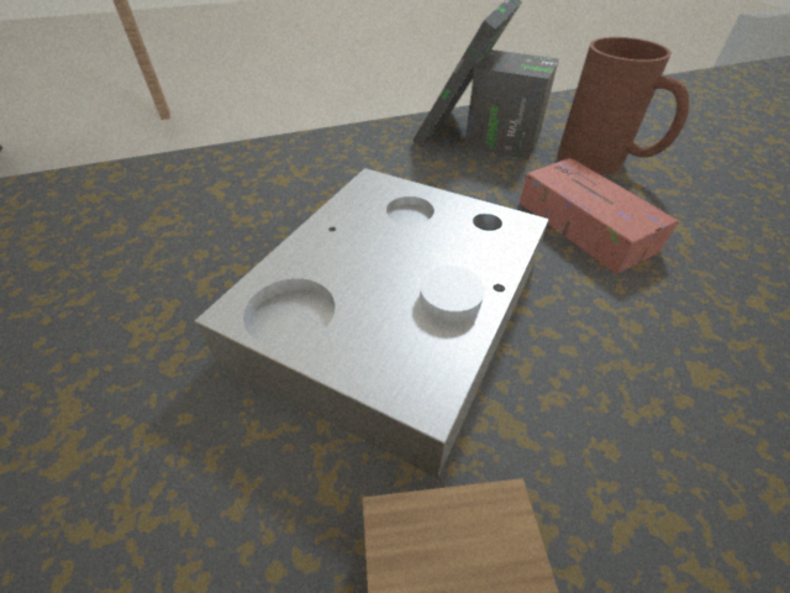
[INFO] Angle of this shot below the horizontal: 47 deg
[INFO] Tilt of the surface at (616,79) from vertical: 0 deg
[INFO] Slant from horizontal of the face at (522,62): 0 deg
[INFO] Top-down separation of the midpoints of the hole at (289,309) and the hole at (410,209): 0.125 meters
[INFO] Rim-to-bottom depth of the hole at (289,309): 0.011 meters
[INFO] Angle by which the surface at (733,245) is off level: 0 deg
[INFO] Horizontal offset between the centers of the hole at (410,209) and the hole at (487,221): 0.058 meters
